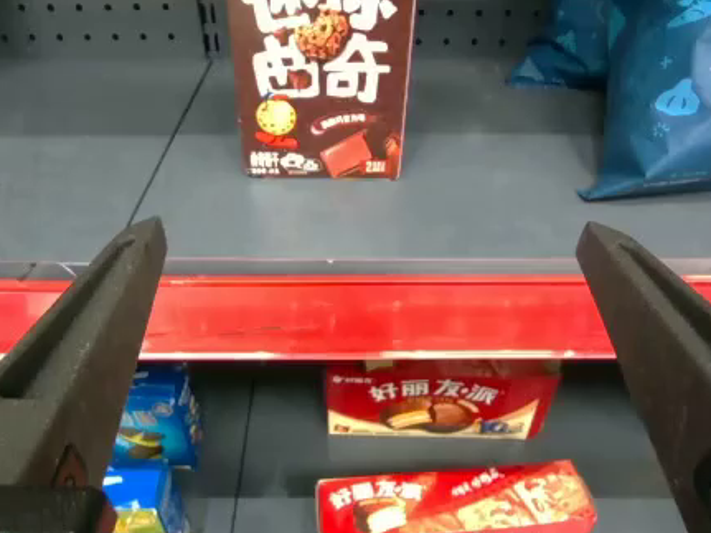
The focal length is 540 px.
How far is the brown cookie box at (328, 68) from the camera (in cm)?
28.6
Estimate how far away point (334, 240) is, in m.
0.272
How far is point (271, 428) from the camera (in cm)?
65.1
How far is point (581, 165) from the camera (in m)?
0.333
